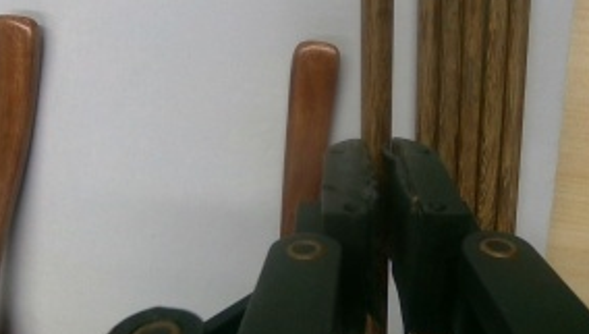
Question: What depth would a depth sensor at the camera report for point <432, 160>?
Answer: ~3.6 in

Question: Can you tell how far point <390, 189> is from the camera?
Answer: ~3.7 in

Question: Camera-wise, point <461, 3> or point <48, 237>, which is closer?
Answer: point <461, 3>

